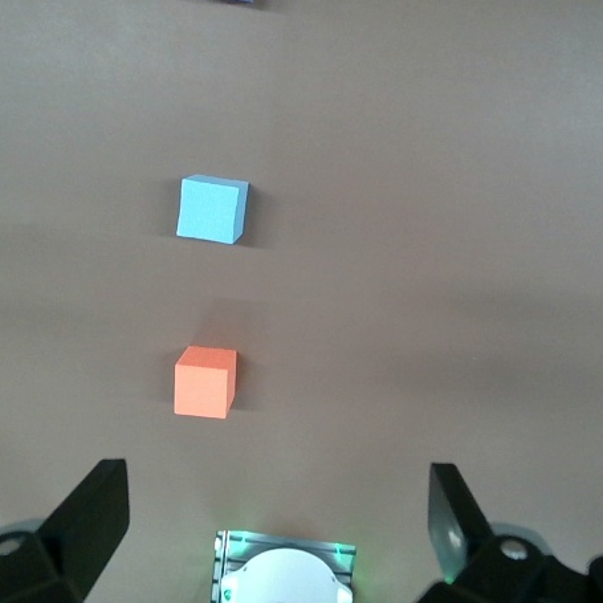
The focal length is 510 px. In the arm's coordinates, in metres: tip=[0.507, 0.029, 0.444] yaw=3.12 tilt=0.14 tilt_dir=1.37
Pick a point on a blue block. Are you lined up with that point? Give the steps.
Blue block: pixel (212, 210)
Spot straight below the gripper: (313, 242)
Error right in the image ~ -0.100 m
Error up in the image ~ 0.047 m
Image right, in the arm's axes = (cos(yaw), sin(yaw)) = (cos(3.12), sin(3.12)) = (-1.000, 0.022)
Image up, in the arm's axes = (-sin(yaw), cos(yaw)) = (-0.022, -1.000)
Move = error right * image right + error up * image up = -0.100 * (-1.000, 0.022) + 0.047 * (-0.022, -1.000) = (0.099, -0.049) m
Goal = tip + move = (0.507, 0.029) + (0.099, -0.049) = (0.606, -0.020) m
Distance to move = sqrt(0.099**2 + (-0.049)**2) = 0.110 m
Lined up (within 0.02 m)? 0.110 >= 0.02, so no
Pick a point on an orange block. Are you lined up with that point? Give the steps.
Orange block: pixel (207, 383)
Spot straight below the gripper: (313, 242)
Error right in the image ~ -0.122 m
Error up in the image ~ -0.151 m
Image right, in the arm's axes = (cos(yaw), sin(yaw)) = (cos(3.12), sin(3.12)) = (-1.000, 0.022)
Image up, in the arm's axes = (-sin(yaw), cos(yaw)) = (-0.022, -1.000)
Move = error right * image right + error up * image up = -0.122 * (-1.000, 0.022) + (-0.151) * (-0.022, -1.000) = (0.125, 0.148) m
Goal = tip + move = (0.507, 0.029) + (0.125, 0.148) = (0.632, 0.177) m
Distance to move = sqrt(0.125**2 + 0.148**2) = 0.194 m
Lined up (within 0.02 m)? 0.194 >= 0.02, so no
